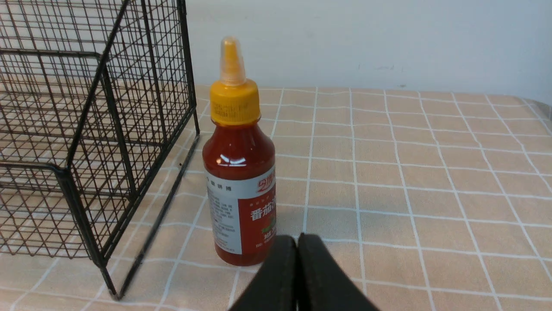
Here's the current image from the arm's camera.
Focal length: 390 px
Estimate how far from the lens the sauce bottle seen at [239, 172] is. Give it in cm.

27

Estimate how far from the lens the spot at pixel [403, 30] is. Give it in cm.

56

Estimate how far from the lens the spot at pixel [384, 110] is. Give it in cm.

55

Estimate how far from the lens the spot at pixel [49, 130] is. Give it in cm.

50

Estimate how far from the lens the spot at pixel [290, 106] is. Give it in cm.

56

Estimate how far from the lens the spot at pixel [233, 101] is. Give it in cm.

24

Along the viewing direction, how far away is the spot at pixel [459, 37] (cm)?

56

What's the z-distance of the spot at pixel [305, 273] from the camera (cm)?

9

